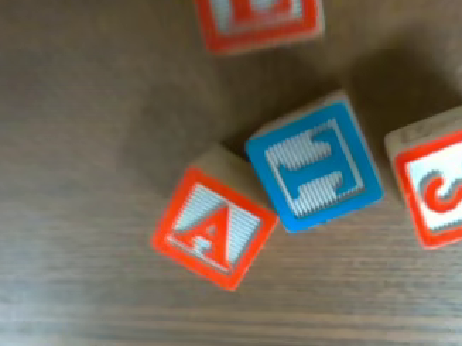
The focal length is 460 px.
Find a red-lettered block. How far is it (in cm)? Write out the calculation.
Pixel: (219, 221)
Edge pixels: (176, 191), (263, 243)
Size in the image = sqrt((263 - 176)^2 + (243 - 191)^2) = 101 px
Actual size ≈ 3.0 cm
Distance = focal length * actual size / size in the image = 460 * 3.0 / 101 = 13.7 cm
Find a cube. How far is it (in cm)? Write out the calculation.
Pixel: (307, 150)
Edge pixels: (292, 114), (340, 217)
Size in the image = sqrt((340 - 292)^2 + (217 - 114)^2) = 114 px
Actual size ≈ 3.2 cm
Distance = focal length * actual size / size in the image = 460 * 3.2 / 114 = 12.9 cm
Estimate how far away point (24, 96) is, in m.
0.162
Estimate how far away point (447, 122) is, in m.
0.137
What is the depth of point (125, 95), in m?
0.158
